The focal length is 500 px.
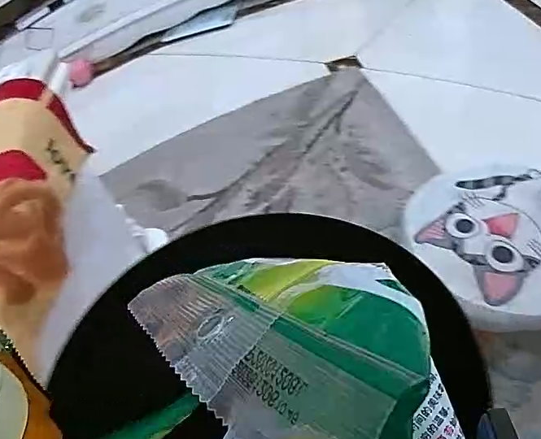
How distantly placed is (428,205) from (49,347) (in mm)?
498

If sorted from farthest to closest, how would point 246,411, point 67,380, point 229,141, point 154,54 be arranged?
1. point 154,54
2. point 229,141
3. point 67,380
4. point 246,411

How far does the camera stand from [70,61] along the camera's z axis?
1689 mm

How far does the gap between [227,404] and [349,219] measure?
0.806 meters

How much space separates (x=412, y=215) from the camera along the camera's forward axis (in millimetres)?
631

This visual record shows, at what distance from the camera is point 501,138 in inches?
36.34

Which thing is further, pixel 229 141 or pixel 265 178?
pixel 229 141

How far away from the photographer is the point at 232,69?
1.410 metres

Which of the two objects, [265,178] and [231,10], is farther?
[231,10]

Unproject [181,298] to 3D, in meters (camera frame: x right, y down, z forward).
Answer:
(-0.021, 0.018, 0.117)

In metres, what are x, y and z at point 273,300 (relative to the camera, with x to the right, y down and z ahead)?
(0.001, 0.016, 0.098)

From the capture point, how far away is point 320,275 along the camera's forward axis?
0.099 meters

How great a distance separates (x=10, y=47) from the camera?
1611 millimetres

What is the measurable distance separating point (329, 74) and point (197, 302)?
1.207m

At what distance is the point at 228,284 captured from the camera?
4.33 inches

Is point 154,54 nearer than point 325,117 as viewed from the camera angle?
No

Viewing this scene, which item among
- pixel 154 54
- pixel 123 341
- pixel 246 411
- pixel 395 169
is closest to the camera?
pixel 246 411

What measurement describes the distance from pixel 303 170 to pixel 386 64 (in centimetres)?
42.2

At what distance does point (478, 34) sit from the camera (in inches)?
48.18

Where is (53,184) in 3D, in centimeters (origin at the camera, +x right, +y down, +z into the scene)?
(-18.7, -3.5, 40.2)

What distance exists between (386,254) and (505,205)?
1.505 ft

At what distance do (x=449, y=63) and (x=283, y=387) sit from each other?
1226 millimetres

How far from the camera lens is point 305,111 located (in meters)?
1.150
